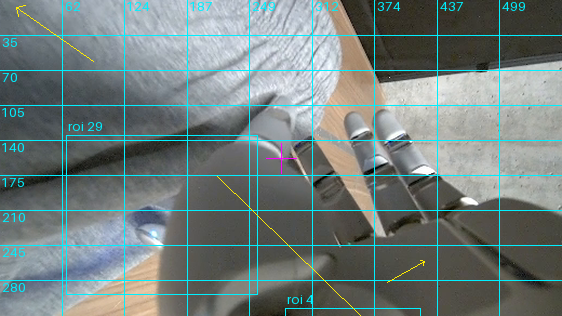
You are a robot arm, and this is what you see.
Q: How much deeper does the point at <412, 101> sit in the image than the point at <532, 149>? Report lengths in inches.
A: 7.8 in
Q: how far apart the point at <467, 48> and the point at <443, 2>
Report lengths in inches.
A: 6.7 in
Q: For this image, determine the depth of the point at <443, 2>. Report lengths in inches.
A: 18.9 in
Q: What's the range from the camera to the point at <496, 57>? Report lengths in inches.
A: 23.3 in
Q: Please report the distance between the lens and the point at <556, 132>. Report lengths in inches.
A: 23.4 in
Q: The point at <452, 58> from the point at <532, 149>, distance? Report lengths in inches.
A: 12.7 in
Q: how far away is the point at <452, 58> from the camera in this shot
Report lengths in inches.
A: 24.5 in
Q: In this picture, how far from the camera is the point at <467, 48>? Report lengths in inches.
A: 22.8 in
